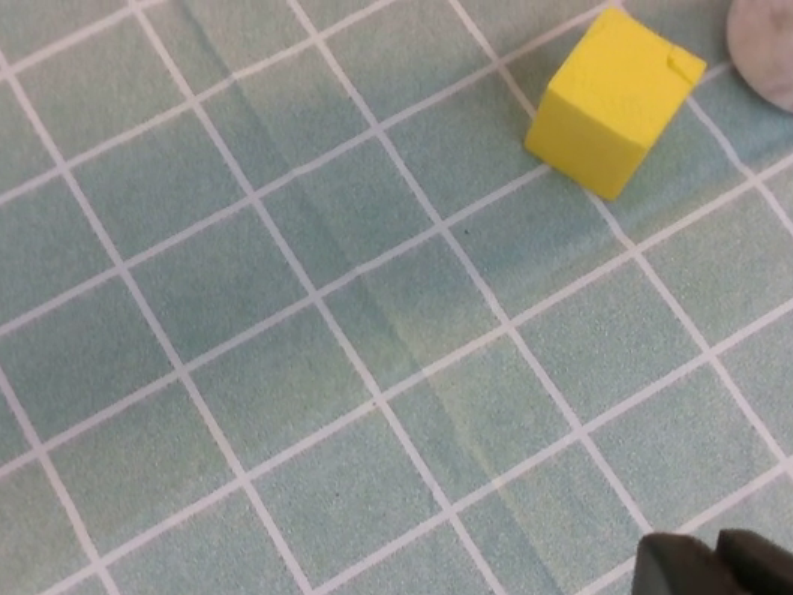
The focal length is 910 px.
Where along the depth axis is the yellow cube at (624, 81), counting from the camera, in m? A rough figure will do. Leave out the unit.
0.27

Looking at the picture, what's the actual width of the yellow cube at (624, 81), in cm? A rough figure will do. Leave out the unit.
3

